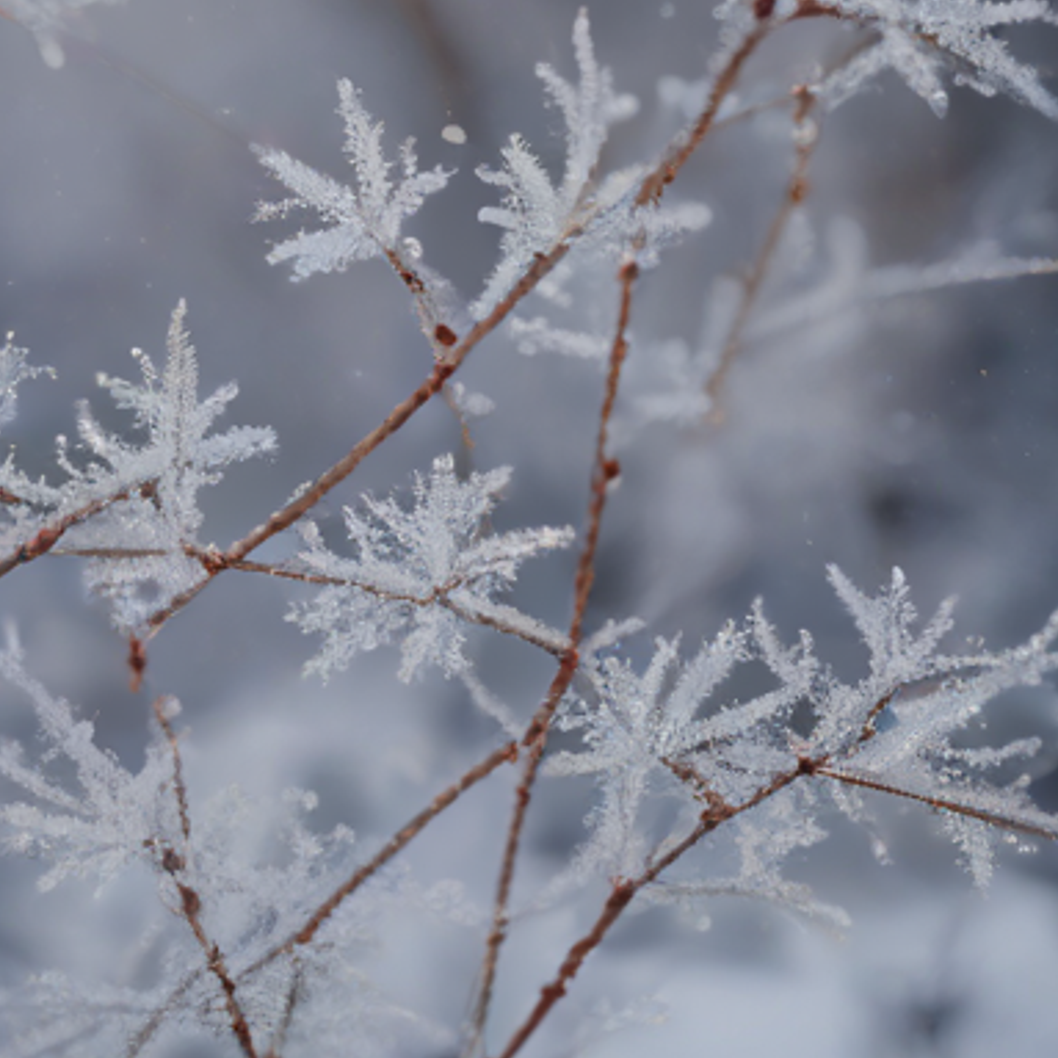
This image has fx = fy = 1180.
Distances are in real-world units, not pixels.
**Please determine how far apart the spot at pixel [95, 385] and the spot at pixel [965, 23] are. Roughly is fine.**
roughly 3 in

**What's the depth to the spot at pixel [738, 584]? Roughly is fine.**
roughly 5 in

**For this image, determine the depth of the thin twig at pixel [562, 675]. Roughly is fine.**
roughly 4 in

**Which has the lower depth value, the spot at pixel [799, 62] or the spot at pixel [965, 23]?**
the spot at pixel [965, 23]

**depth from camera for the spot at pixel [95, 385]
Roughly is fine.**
roughly 5 in

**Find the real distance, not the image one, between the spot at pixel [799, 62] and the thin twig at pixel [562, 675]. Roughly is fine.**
roughly 3 in

